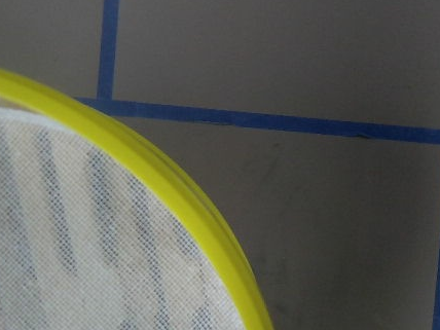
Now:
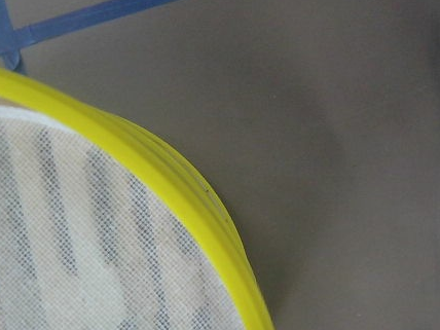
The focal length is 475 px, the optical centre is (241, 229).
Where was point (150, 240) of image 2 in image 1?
moved
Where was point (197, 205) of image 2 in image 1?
moved
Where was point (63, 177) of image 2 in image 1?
moved
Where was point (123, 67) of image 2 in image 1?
out of view
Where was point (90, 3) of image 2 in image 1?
out of view
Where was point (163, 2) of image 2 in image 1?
out of view
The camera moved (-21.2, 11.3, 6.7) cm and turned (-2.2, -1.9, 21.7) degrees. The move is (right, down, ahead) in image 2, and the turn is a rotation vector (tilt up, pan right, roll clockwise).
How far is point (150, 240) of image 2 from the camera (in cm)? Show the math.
Match in image 1: it moved, so can't triangulate
Estimated depth ≈ 15.9 cm
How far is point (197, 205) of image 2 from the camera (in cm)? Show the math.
Match in image 1: it moved, so can't triangulate
Estimated depth ≈ 12.8 cm
